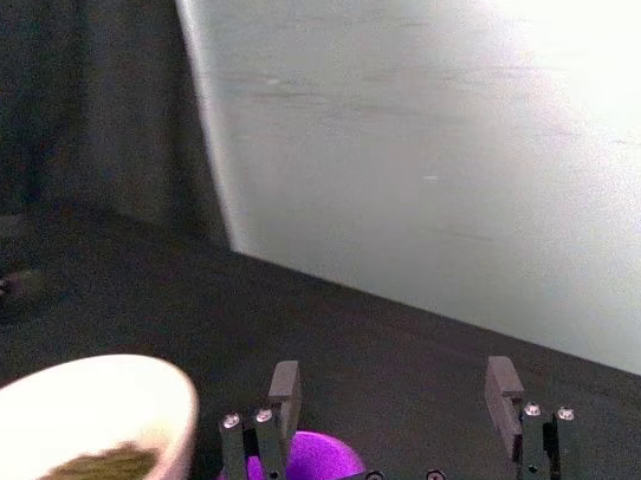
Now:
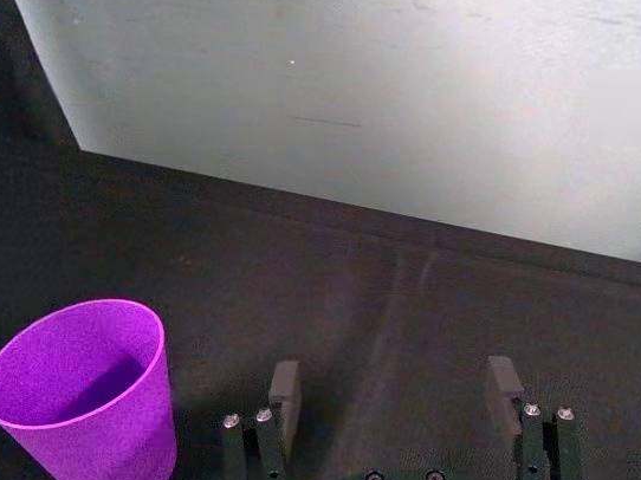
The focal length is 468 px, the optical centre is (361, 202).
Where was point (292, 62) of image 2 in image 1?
[429, 178]
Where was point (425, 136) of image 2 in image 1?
[563, 257]
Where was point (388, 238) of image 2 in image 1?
[536, 377]
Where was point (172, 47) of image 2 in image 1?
[321, 161]
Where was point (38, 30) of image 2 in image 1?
[215, 143]
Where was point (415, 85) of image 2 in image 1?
[554, 206]
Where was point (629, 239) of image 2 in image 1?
out of view
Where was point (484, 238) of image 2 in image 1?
out of view
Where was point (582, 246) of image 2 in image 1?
out of view
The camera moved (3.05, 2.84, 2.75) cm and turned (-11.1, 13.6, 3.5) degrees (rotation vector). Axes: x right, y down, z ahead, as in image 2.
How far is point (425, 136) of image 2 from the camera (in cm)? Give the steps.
Match in image 1: (563, 257)
Lens distortion: small
Corrected for the turn = (563, 257) rotated by (11.1, -13.6, -3.5) degrees = (441, 157)
Parallax in y = 157 - 136 = 21 px
Pixels from centre = 157 - 202 = -45 px
Depth = (focal length × move down - pixels from centre × move ahead) / parallax = (468 × 2.84 - (-45) × 2.75) / 21 = (1329.12 - (-123.75)) / 21 = 1452.87 / 21 = 69.2 cm
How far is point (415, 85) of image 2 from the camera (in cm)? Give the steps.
Match in image 1: (554, 206)
Lens distortion: small
Corrected for the turn = (554, 206) rotated by (11.1, -13.6, -3.5) degrees = (433, 109)
Parallax in y = 109 - 85 = 24 px
Pixels from centre = 109 - 202 = -93 px
Depth = (focal length × move down - pixels from centre × move ahead) / parallax = (468 × 2.84 - (-93) × 2.75) / 24 = (1329.12 - (-255.75)) / 24 = 1584.87 / 24 = 66.0 cm
